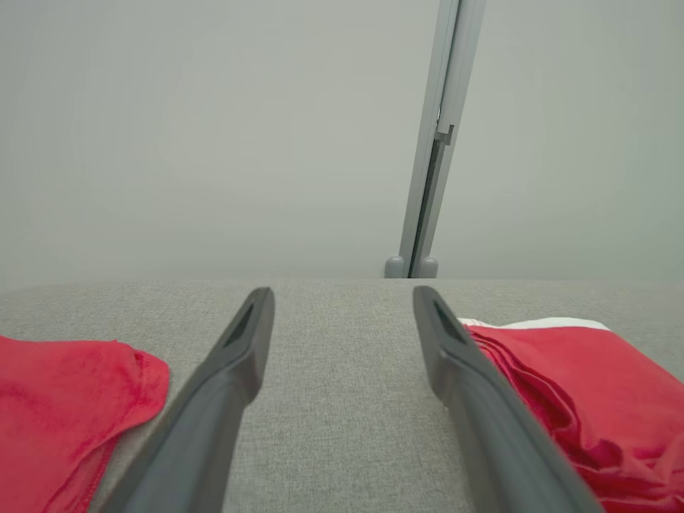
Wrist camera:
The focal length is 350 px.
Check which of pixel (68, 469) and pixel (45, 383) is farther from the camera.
Pixel (45, 383).

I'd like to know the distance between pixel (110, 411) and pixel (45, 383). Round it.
Approx. 4 centimetres.

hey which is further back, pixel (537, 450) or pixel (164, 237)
Pixel (164, 237).

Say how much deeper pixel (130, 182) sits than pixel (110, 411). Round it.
Approx. 42 centimetres.

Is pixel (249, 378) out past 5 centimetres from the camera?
Yes.

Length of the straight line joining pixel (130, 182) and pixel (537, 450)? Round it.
Approx. 71 centimetres.

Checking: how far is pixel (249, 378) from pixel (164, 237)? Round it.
Approx. 67 centimetres.

